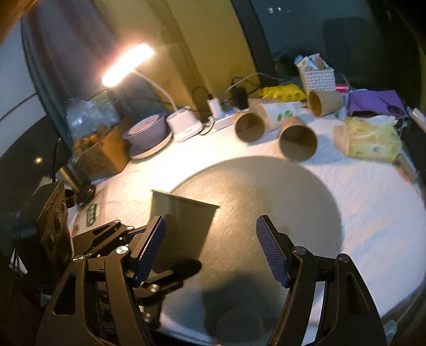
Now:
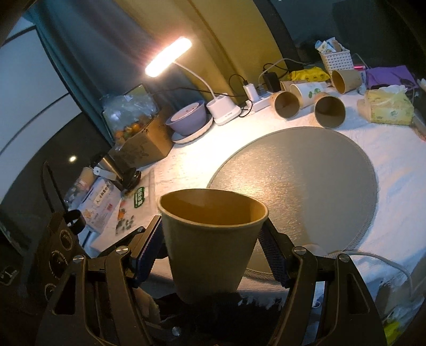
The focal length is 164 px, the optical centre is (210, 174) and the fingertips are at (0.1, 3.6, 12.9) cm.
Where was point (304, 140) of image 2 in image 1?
[263, 174]
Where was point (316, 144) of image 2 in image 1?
[277, 179]
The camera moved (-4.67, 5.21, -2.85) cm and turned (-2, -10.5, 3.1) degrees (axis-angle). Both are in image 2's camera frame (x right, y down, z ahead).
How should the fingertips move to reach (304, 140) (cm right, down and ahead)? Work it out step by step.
In image 1: (263, 174)
Lens distortion: too large to triangulate
Depth ≈ 28.5 cm
Right of the camera ≈ 18.7 cm
Down from the camera ≈ -6.6 cm
From the fingertips = (right, down, depth) − fingertips = (18.7, -6.6, 28.5) − (0.1, 3.6, 12.9) = (18.6, -10.2, 15.6) cm
Is that point where the fingertips would close? no
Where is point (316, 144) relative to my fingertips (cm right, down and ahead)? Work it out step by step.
In image 1: (277, 179)
Lens distortion: too large to triangulate
Depth ≈ 26.1 cm
Right of the camera ≈ 20.1 cm
Down from the camera ≈ -5.7 cm
From the fingertips = (right, down, depth) − fingertips = (20.1, -5.7, 26.1) − (0.1, 3.6, 12.9) = (20.0, -9.3, 13.2) cm
Is that point where the fingertips would close? no
